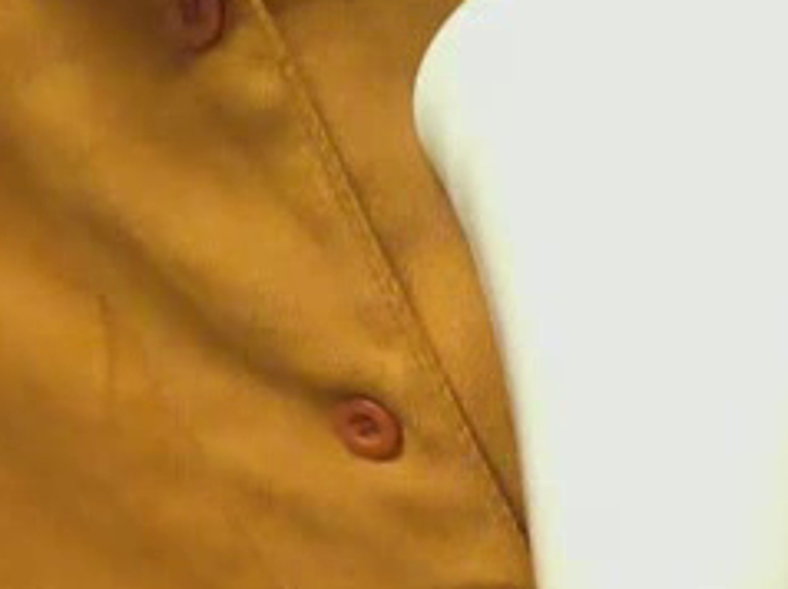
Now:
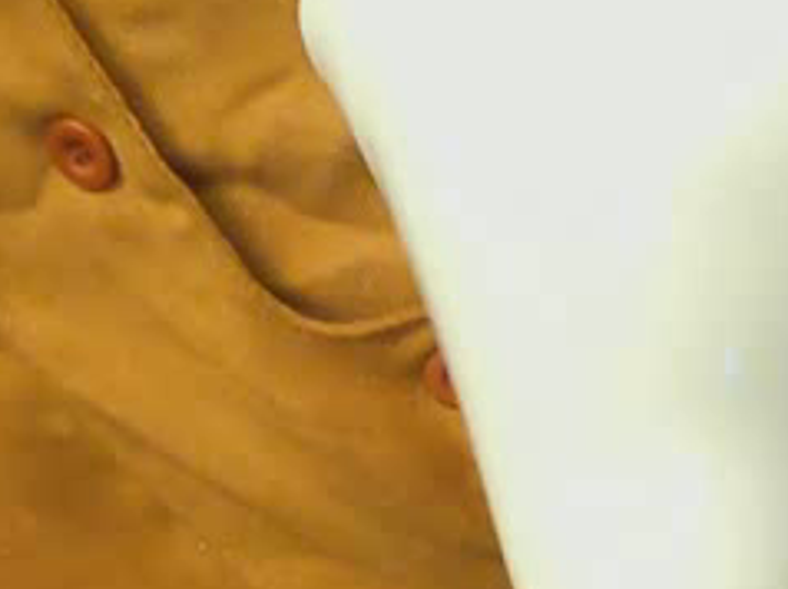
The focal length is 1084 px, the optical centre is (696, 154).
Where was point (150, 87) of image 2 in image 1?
out of view
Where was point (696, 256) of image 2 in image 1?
out of view
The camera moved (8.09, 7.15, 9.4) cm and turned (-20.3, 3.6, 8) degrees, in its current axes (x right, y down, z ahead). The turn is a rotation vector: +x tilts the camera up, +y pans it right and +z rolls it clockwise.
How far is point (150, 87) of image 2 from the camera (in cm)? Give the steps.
Same point in image 1: out of view, so can't triangulate
Estimated depth ≈ 16.3 cm
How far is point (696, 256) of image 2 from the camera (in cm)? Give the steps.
Same point in image 1: out of view, so can't triangulate
Estimated depth ≈ 12.2 cm
